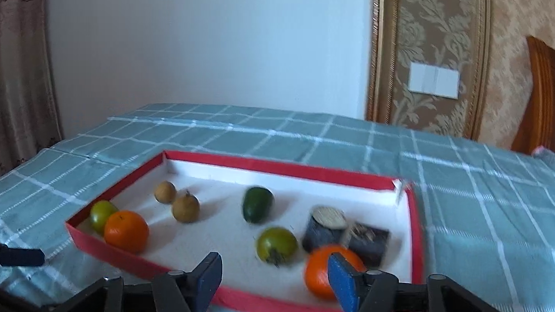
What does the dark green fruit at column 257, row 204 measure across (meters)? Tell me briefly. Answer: Something like 0.030 m.
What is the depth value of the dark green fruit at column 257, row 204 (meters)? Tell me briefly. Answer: Maybe 0.291 m.
